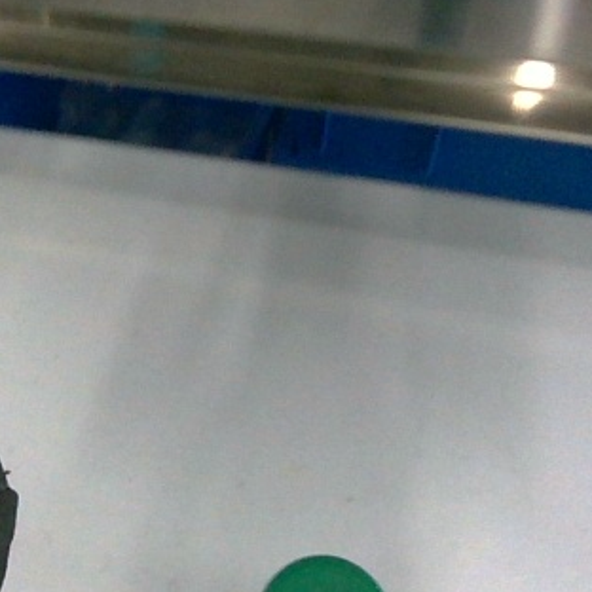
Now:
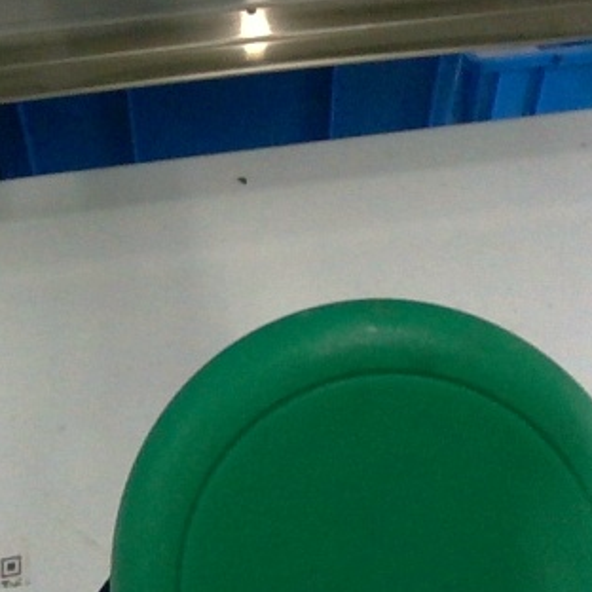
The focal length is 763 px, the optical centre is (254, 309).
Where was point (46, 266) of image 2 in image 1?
[368, 296]
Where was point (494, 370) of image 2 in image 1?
on the gripper
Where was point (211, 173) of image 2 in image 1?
[576, 237]
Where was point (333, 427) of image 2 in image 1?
moved
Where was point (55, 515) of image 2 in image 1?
out of view
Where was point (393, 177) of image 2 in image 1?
out of view
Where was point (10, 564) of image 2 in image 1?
out of view
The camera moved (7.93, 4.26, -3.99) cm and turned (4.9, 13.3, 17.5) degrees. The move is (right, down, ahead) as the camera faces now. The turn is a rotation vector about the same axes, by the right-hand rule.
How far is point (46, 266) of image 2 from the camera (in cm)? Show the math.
Match in image 1: (368, 296)
Lens distortion: small
Corrected for the turn = (368, 296) rotated by (-4.9, -13.3, -17.5) degrees = (193, 354)
Shift in x = 193 − 46 = 147 px
Pixels from centre = 193 − 254 = -61 px
Depth = (focal length × move right − pixels from centre × move ahead) ÷ shift = (763 × 7.93 − (-61) × (-3.99)) ÷ 147 = (6050.59 − 243.39) ÷ 147 = 5807.2 ÷ 147 = 39.5 cm
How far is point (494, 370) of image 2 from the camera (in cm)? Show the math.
Match in image 1: it moves with the camera, so can't triangulate
Depth by eye ≈ 6.4 cm
